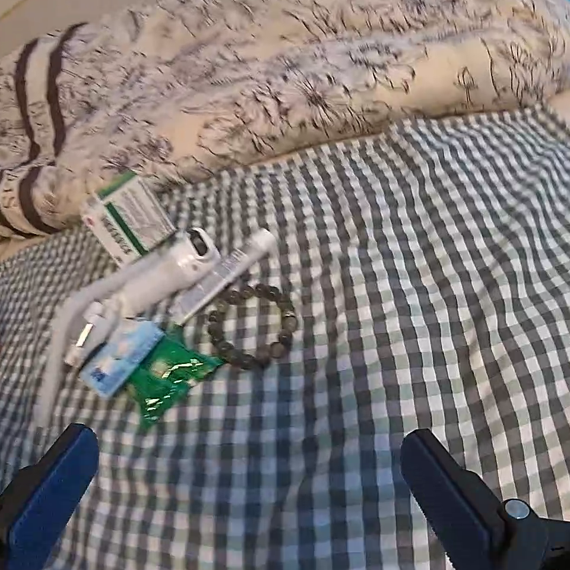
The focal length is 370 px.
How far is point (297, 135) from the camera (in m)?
0.415
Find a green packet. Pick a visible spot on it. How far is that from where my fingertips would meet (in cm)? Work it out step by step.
Where the fingertips would meet: pixel (253, 423), depth ≈ 12.9 cm
Green packet: pixel (170, 370), depth ≈ 27.4 cm
Ahead = object depth - fingertip depth = 27.4 - 12.9 = 14.5 cm
Right of the fingertips ≈ -6.3 cm
Down from the fingertips ≈ 0.0 cm
Total distance = sqrt(ahead^2 + right^2 + down^2) = sqrt(14.5^2 + (-6.3)^2 + 0.0^2) = 15.8 cm
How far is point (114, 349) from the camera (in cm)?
28.3
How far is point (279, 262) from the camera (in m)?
0.328
